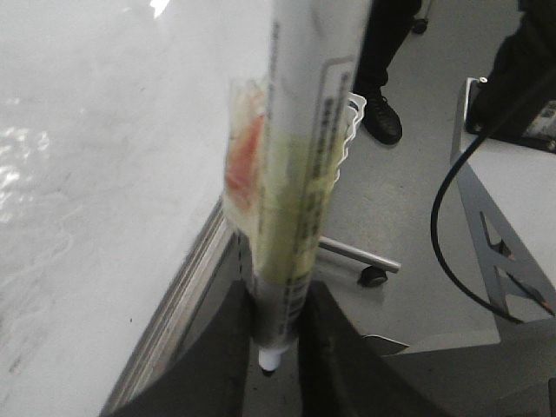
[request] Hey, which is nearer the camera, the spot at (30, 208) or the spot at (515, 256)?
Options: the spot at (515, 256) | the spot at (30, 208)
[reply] the spot at (30, 208)
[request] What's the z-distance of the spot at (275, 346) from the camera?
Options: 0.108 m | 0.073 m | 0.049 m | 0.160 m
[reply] 0.108 m
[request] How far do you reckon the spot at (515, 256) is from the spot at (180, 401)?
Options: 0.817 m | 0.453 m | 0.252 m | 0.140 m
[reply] 0.453 m
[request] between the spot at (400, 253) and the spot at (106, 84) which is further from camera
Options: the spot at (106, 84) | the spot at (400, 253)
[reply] the spot at (400, 253)
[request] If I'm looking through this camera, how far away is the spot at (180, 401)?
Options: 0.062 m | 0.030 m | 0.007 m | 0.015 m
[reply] 0.062 m
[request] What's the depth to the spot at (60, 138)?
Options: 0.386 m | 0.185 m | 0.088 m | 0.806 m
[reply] 0.185 m
